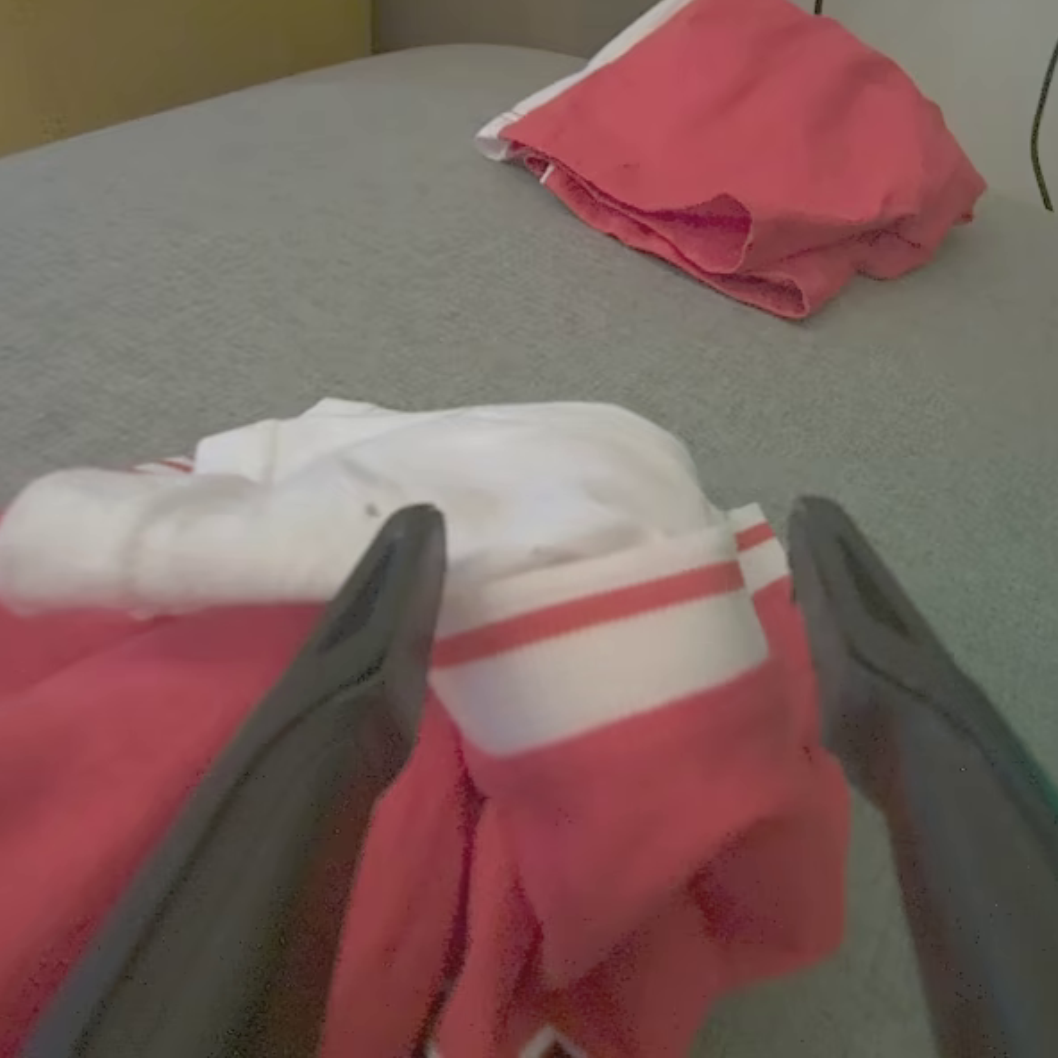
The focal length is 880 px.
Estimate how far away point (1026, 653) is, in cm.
23.2
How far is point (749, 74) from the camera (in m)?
0.375
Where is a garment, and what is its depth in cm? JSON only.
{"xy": [742, 143], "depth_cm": 35.4}
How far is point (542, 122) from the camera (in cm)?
36.9
